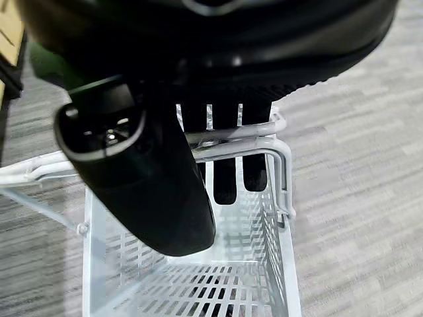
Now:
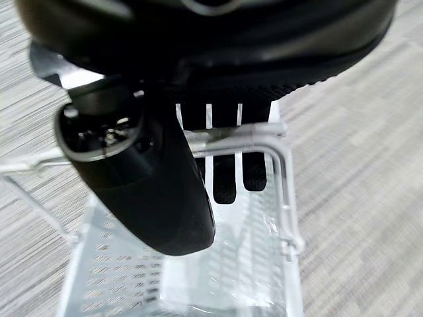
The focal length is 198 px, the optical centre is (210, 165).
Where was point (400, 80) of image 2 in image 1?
out of view
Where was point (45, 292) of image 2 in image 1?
hidden
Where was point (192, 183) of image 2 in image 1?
on the gripper
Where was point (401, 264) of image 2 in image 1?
out of view
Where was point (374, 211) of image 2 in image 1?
[411, 203]
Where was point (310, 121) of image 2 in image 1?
[368, 119]
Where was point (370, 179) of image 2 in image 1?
[414, 177]
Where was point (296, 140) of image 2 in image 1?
[351, 131]
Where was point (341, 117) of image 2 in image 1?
[398, 123]
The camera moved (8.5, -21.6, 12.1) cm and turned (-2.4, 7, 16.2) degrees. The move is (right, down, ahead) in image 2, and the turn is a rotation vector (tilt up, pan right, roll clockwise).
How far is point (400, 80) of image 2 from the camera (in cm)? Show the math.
Same point in image 1: out of view, so can't triangulate
Depth ≈ 80.6 cm
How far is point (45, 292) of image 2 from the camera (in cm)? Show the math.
Same point in image 1: hidden, so can't triangulate
Depth ≈ 55.3 cm
